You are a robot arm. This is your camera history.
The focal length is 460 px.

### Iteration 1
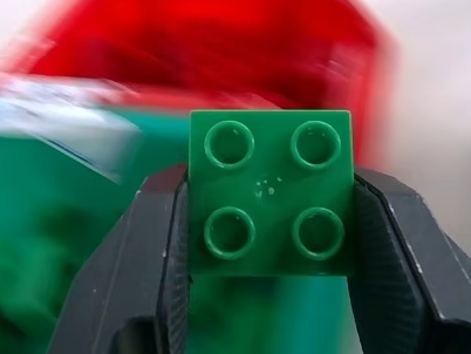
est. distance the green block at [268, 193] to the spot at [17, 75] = 17.0 cm
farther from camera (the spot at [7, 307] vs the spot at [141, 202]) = the spot at [7, 307]
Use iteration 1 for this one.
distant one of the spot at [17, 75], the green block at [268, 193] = the spot at [17, 75]

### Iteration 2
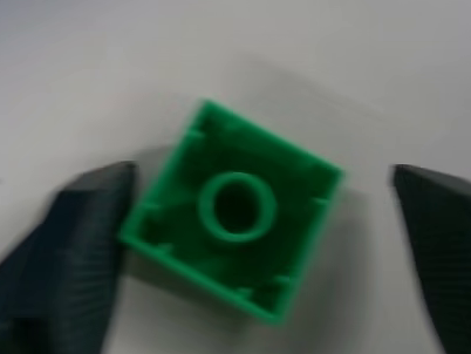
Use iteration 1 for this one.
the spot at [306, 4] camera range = 24.5 cm

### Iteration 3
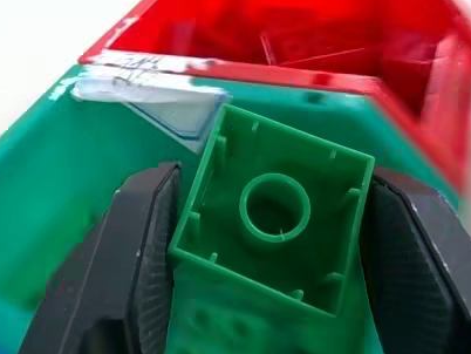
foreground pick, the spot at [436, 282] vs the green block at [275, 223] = the spot at [436, 282]
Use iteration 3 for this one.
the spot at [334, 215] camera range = 9.3 cm
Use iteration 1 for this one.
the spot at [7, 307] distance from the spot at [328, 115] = 15.7 cm
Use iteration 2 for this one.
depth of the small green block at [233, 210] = 10.0 cm
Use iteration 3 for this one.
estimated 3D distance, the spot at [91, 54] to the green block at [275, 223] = 13.8 cm
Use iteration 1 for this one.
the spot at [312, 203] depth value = 8.4 cm
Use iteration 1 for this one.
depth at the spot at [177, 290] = 6.7 cm
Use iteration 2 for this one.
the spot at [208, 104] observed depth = 9.6 cm
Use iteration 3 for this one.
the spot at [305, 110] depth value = 15.2 cm
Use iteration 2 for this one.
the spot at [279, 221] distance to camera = 10.0 cm
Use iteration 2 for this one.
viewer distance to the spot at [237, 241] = 9.1 cm
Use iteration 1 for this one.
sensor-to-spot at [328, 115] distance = 8.5 cm
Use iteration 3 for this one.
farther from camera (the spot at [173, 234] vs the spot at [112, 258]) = the spot at [173, 234]
